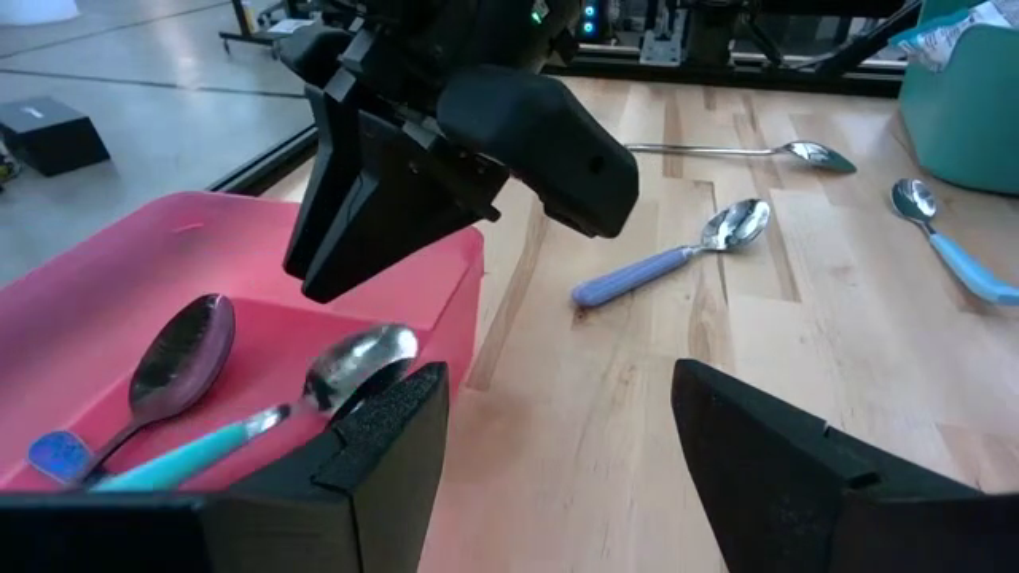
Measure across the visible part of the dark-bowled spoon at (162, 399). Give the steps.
Actual size: about 2.7 cm
Edges: (133, 379), (180, 411)
Apparent size = sqrt((180 - 133)^2 + (411 - 379)^2) = 57 px
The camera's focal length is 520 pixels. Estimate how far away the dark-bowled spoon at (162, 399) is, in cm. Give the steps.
Distance from the camera = focal length * actual size / apparent size = 520 * 2.7 / 57 = 24.6 cm
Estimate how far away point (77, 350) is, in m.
0.25
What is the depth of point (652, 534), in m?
0.20
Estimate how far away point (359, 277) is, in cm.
19.8
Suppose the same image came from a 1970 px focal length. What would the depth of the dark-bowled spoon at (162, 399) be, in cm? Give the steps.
Distance from the camera = focal length * actual size / apparent size = 1970 * 2.7 / 57 = 93.3 cm
